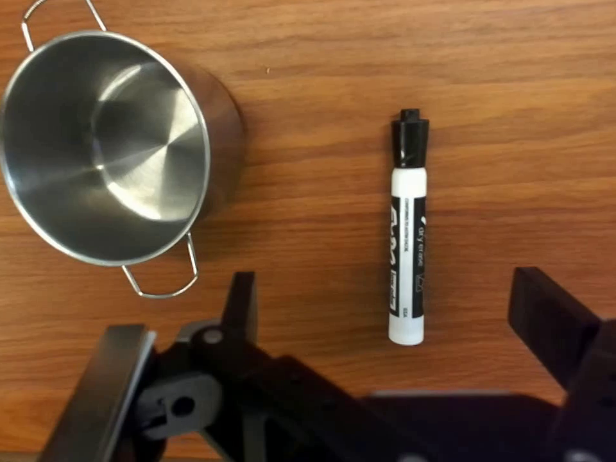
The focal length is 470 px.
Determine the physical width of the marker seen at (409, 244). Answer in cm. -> 1.9 centimeters
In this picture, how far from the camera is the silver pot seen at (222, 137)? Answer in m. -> 0.219 meters
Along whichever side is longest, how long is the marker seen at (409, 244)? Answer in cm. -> 13.3 centimeters
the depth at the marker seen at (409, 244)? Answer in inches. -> 10.2 inches
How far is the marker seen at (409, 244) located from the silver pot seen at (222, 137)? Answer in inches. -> 4.5 inches
